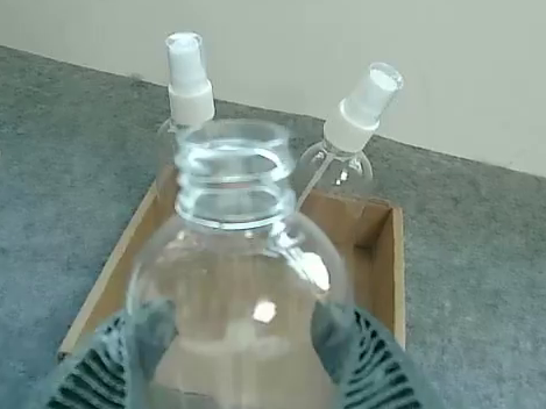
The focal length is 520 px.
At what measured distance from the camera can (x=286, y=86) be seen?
466 millimetres

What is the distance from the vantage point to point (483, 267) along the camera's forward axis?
35.9 centimetres

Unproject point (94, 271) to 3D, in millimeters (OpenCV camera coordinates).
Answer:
(-109, 41, 319)

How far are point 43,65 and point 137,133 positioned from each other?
0.479 ft

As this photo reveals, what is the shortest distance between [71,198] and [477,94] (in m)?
0.320

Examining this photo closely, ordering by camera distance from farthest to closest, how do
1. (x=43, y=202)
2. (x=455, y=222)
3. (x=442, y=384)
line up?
(x=455, y=222) → (x=43, y=202) → (x=442, y=384)

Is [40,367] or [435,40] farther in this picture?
[435,40]

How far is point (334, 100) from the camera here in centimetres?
46.1

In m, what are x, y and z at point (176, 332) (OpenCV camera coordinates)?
(-0.016, 0.022, 0.088)

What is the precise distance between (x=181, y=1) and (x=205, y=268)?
409mm

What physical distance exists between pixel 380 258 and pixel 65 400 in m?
0.266

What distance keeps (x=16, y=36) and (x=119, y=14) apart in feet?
0.402

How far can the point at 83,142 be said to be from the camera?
1.365 feet

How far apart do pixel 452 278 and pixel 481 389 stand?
8.0 centimetres

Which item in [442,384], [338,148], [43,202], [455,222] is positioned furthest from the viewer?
[455,222]

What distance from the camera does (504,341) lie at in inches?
12.38

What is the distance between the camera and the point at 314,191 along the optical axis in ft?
0.965

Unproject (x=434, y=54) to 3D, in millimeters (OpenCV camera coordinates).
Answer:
(126, -117, 414)

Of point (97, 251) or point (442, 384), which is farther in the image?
point (97, 251)

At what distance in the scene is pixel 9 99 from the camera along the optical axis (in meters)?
0.452

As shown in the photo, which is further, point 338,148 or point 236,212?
point 338,148

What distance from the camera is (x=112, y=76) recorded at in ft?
1.644

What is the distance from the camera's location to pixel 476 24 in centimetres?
39.2
